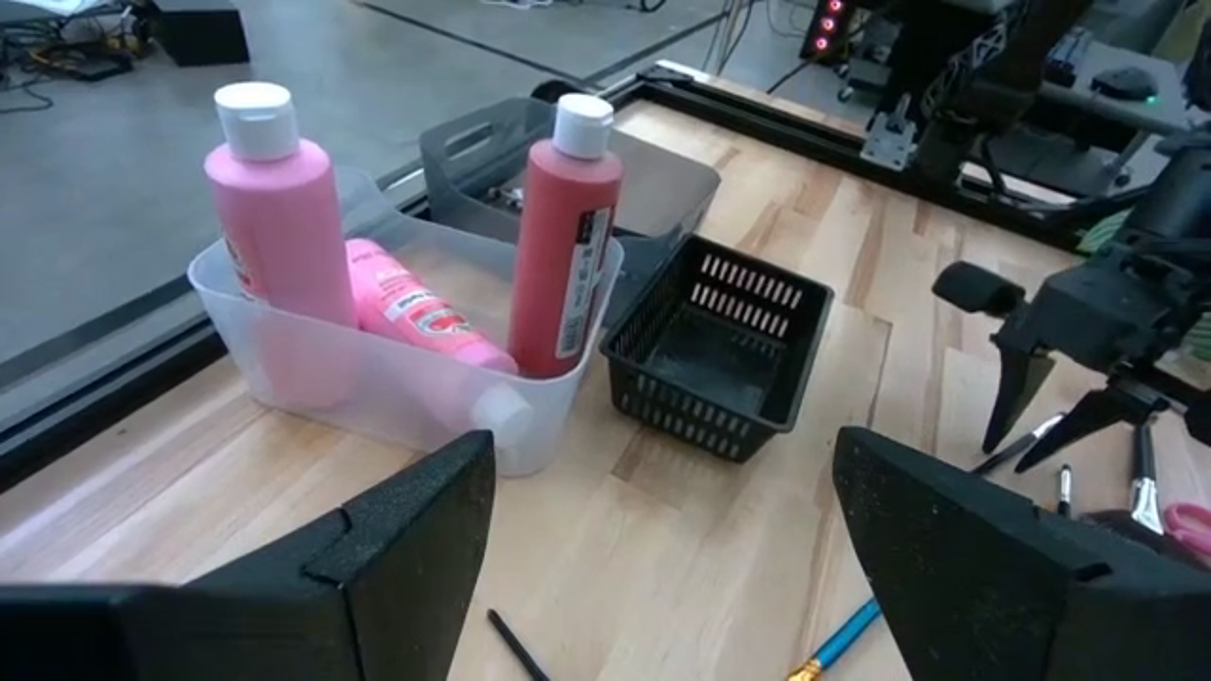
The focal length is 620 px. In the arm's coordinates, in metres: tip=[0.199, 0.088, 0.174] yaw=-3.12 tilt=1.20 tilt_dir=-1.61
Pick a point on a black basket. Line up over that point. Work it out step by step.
Black basket: pixel (729, 350)
Where the gripper would land: below the image
Gap right in the image ≈ 0.101 m
Gap up in the image ≈ 0.251 m
Image right, in the arm's axes = (cos(yaw), sin(yaw)) = (cos(-3.12), sin(-3.12)) = (-1.000, -0.022)
Image up, in the arm's axes = (-sin(yaw), cos(yaw)) = (0.022, -1.000)
Move = gap right · image right + gap up · image up = 0.101 · (-1.000, -0.022) + 0.251 · (0.022, -1.000) = (-0.095, -0.253) m
Goal = tip + move = (0.199, 0.088) + (-0.095, -0.253) = (0.104, -0.165) m
Distance to move = √((-0.095)² + (-0.253)²) = 0.270 m
Lined up to begin with (within 0.02 m)? 0.270 ≥ 0.02, so no
